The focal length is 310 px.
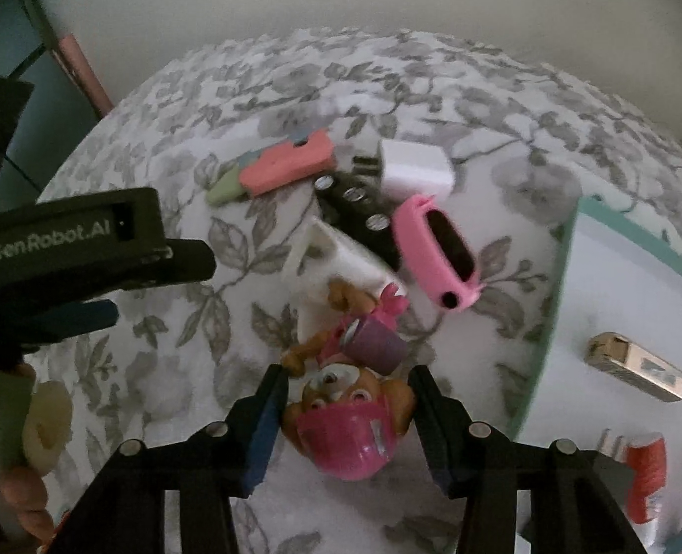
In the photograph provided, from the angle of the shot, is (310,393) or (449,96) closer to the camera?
(310,393)

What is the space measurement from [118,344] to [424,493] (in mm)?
224

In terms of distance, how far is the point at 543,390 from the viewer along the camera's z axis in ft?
0.400

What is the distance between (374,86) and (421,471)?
31.6 cm

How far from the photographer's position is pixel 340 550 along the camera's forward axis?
4.13 inches

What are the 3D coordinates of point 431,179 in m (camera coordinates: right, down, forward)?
(0.050, -0.055, 0.161)

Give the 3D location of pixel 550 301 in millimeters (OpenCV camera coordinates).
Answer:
(119, 13, 143)

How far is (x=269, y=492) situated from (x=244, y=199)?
0.638ft

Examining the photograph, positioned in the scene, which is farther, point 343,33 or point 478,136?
point 343,33

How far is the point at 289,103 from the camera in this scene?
0.273 metres

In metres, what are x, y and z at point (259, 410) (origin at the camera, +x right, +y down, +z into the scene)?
(-0.025, 0.040, 0.083)

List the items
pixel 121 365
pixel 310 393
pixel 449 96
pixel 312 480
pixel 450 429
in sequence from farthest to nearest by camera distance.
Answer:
pixel 449 96, pixel 121 365, pixel 312 480, pixel 310 393, pixel 450 429

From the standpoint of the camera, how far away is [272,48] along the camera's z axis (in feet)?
1.242

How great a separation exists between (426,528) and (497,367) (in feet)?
0.292

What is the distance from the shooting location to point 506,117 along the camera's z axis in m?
0.212

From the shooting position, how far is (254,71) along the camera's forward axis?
1.120 feet

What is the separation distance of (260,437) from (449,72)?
35.7 cm

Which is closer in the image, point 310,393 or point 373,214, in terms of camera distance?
point 310,393

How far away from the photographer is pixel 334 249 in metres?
0.122

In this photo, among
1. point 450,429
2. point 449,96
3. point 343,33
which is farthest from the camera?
point 343,33

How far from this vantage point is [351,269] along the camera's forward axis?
123mm

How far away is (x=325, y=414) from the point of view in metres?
0.085

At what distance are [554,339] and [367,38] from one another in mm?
434
